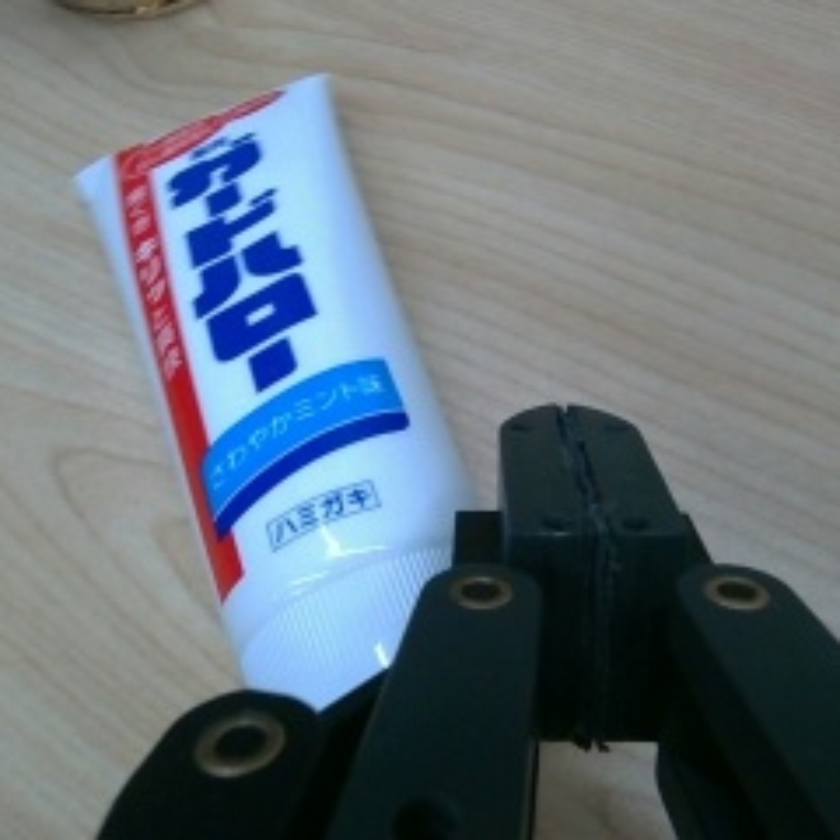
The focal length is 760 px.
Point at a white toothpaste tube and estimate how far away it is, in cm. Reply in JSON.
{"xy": [327, 484], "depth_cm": 12.1}
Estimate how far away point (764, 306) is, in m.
0.153
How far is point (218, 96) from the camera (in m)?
0.191
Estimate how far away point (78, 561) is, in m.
0.138
